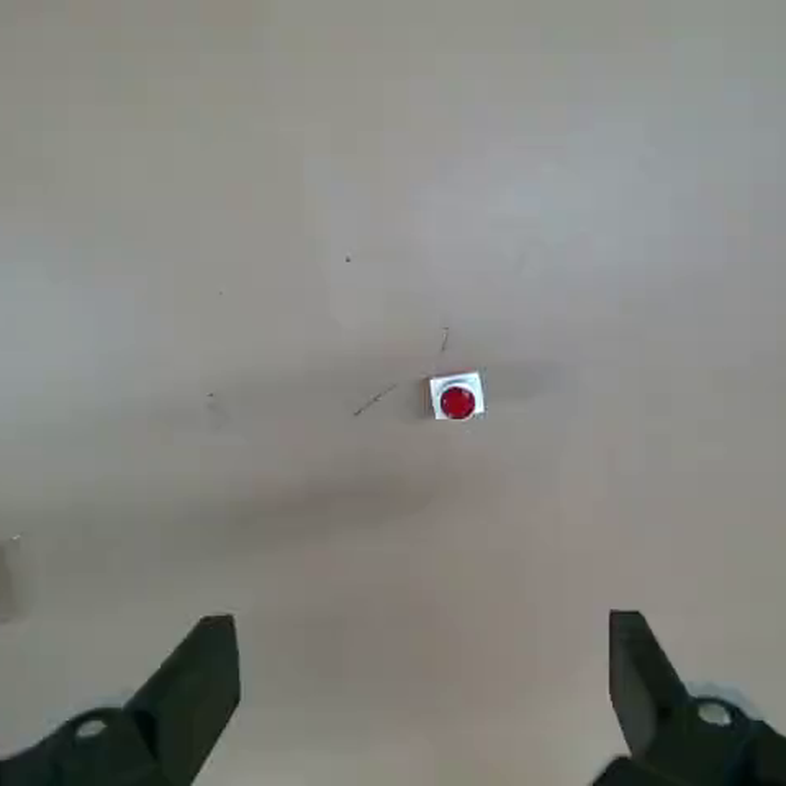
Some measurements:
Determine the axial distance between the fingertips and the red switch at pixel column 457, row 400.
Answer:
~0.288 meters
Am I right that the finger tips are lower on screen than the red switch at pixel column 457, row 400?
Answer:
yes
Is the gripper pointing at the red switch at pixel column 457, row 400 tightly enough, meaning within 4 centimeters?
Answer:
yes
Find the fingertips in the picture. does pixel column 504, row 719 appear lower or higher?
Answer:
lower
